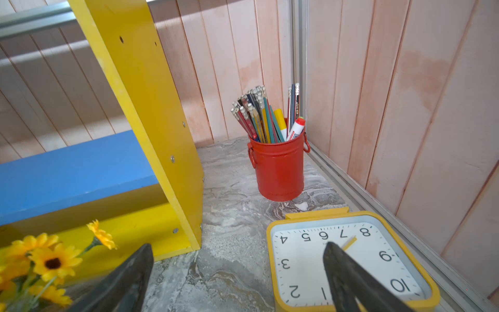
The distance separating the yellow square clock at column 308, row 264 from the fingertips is 15.3 centimeters.
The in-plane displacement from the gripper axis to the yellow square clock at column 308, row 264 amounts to 8.0 centimeters to the right and 11.2 centimeters down.
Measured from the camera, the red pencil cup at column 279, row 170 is 29.3 centimeters away.
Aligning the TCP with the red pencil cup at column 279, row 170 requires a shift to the right.
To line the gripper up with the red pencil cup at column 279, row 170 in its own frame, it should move 6.5 centimeters to the right and 6.6 centimeters down.
